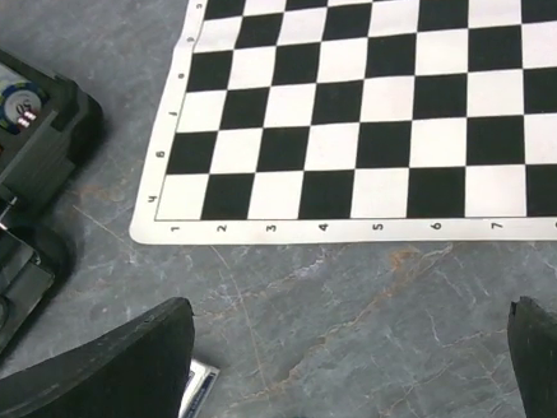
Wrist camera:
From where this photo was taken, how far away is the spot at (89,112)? Roughly 17.6 in from the viewpoint.
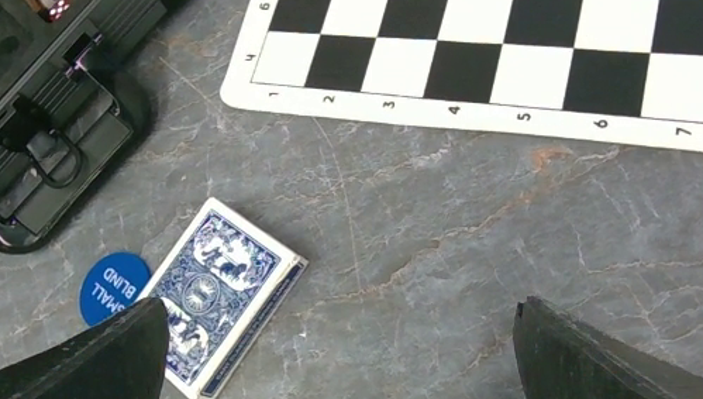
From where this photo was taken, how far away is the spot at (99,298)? Roughly 13.9 in from the viewpoint.
